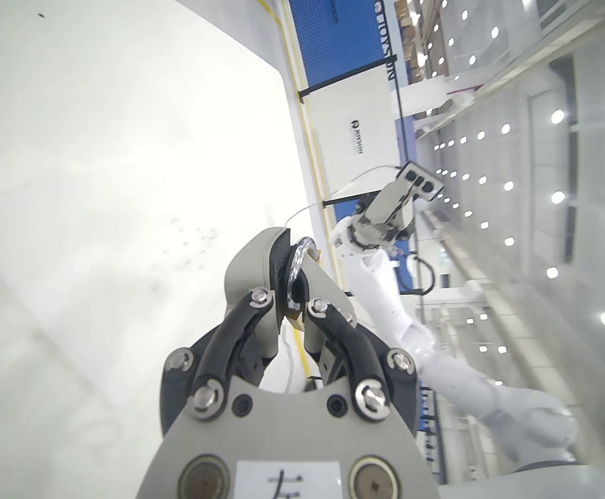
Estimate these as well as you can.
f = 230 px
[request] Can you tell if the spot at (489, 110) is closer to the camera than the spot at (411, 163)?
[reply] nope
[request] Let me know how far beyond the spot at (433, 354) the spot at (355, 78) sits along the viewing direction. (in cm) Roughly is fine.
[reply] 199 cm
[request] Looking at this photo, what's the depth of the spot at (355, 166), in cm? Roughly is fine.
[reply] 290 cm
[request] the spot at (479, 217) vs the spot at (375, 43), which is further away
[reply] the spot at (479, 217)
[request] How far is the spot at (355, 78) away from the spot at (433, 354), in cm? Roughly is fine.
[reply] 300 cm
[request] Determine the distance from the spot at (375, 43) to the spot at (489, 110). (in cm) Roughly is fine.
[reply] 453 cm
